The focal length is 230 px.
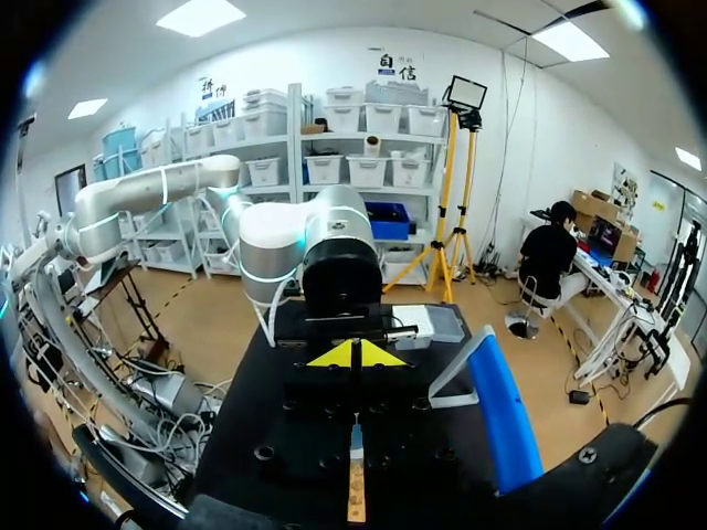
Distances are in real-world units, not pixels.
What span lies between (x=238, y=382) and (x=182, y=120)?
91.69 inches

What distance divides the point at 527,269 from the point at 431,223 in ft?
3.464

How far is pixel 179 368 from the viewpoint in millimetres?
1181

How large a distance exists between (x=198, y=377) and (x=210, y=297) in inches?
38.18

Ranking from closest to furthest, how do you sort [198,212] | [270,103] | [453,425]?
[453,425] → [270,103] → [198,212]

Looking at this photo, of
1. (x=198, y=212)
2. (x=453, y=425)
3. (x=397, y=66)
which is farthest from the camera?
(x=198, y=212)

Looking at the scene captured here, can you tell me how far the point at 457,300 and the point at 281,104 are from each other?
2.388m

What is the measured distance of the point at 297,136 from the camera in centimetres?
155.8

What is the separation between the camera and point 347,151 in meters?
2.009

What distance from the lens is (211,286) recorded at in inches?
83.62

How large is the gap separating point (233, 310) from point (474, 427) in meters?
2.001

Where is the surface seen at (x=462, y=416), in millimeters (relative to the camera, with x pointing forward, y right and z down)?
(419, 248, 379)

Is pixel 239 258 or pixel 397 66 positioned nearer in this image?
pixel 239 258

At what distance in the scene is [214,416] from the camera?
82.7cm

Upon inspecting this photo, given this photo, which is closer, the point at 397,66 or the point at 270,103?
the point at 270,103

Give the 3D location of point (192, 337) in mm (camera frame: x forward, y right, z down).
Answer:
(1487, -1365, 656)

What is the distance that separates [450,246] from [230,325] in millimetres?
2268

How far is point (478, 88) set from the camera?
3.643 feet

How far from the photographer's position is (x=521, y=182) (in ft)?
6.742

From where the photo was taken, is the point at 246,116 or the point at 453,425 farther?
the point at 246,116

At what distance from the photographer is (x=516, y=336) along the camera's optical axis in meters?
1.561

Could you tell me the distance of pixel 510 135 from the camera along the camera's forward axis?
1833mm

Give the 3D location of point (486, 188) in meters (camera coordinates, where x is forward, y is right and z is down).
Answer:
(2.117, 1.355, -0.735)
